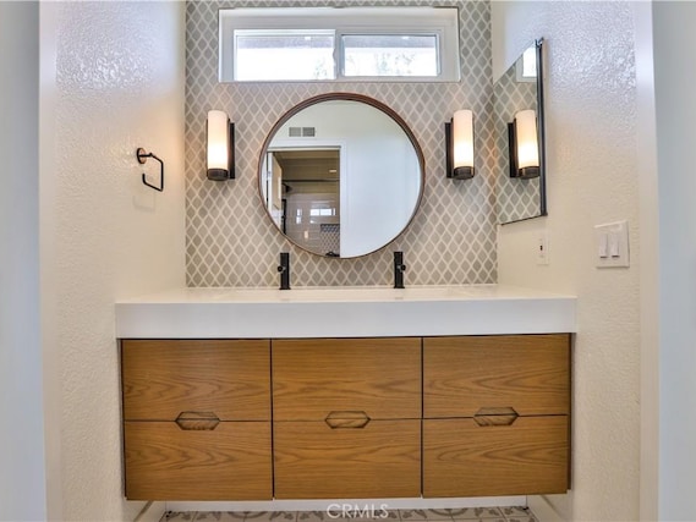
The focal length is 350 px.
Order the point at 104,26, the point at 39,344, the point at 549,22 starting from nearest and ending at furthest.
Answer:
1. the point at 39,344
2. the point at 104,26
3. the point at 549,22

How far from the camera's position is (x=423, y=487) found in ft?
3.55

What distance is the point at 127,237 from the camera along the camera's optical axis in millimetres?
1120

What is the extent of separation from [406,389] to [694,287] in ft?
2.41

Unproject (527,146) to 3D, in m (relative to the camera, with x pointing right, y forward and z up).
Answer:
(0.70, 1.38, 0.45)

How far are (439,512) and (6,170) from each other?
69.8 inches

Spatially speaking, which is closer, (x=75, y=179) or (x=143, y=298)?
(x=75, y=179)

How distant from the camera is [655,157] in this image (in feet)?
2.64

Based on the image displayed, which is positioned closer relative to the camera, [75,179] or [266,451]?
[75,179]

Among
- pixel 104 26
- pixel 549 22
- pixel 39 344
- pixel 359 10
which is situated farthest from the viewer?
pixel 359 10

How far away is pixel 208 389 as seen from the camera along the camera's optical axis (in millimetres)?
1053

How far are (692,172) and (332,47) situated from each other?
1498mm

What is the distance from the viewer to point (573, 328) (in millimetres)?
1097

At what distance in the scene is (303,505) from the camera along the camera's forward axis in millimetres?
1380

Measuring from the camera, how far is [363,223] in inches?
64.4

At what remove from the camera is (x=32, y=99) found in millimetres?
744

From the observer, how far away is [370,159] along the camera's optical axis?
1.62m

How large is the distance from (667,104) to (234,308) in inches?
47.2

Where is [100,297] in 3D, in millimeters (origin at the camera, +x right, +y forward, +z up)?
(-707, 963, -105)

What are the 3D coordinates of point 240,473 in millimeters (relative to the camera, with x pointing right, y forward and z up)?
(-335, 1061, -660)

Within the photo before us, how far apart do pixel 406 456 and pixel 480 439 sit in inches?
9.3

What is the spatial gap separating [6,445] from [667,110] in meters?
1.66

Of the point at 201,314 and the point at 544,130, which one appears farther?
the point at 544,130
